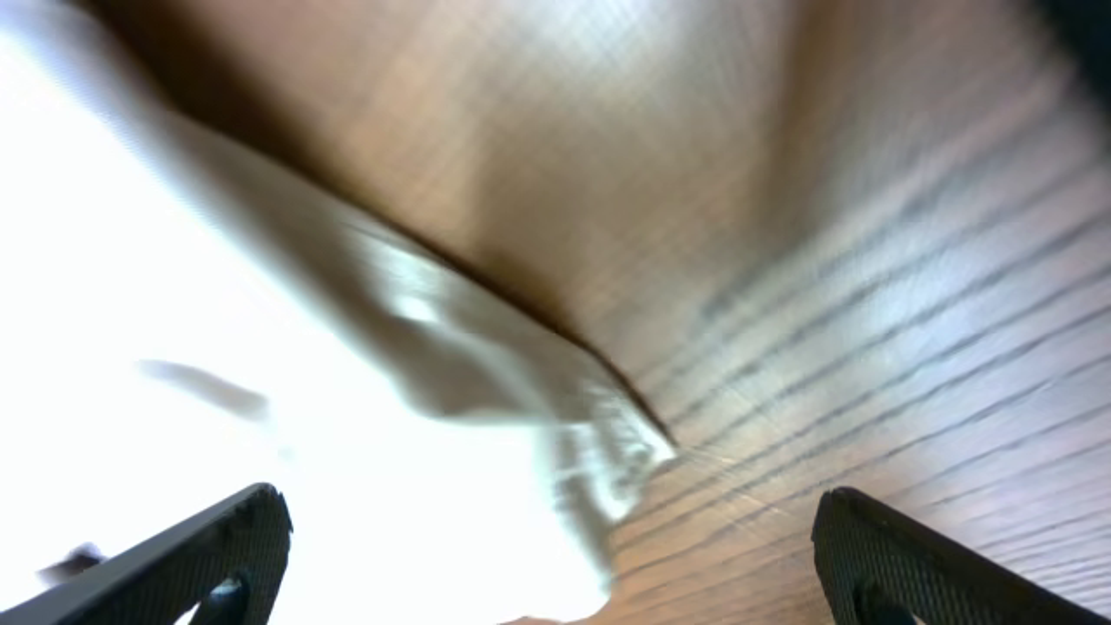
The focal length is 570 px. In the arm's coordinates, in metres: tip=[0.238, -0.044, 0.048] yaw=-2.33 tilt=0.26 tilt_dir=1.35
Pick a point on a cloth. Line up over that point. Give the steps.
Cloth: pixel (476, 427)
Spot straight below the gripper: (601, 333)
Offset right in the picture: about -0.031 m
Offset up in the picture: about -0.028 m
Picture right, in the arm's axes = (cos(yaw), sin(yaw)) = (cos(-2.33), sin(-2.33)) = (-0.688, -0.725)
Picture up, in the arm's axes = (-sin(yaw), cos(yaw)) = (0.725, -0.688)
Move = offset right * picture right + offset up * picture up = -0.031 * (-0.688, -0.725) + (-0.028) * (0.725, -0.688) = (0.001, 0.042) m
Goal = tip + move = (0.238, -0.044) + (0.001, 0.042) = (0.239, -0.002) m
Distance to move = sqrt(0.001^2 + 0.042^2) = 0.042 m
Lined up before moving (within 0.02 m)? 0.042 >= 0.02, so no
